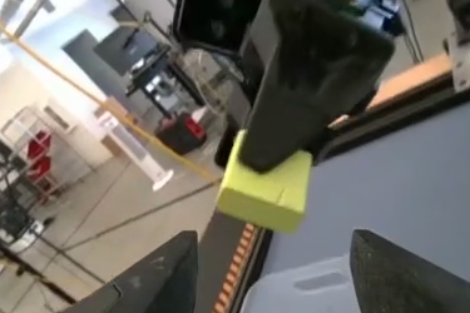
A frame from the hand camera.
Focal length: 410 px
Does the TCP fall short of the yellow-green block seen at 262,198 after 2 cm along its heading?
Yep
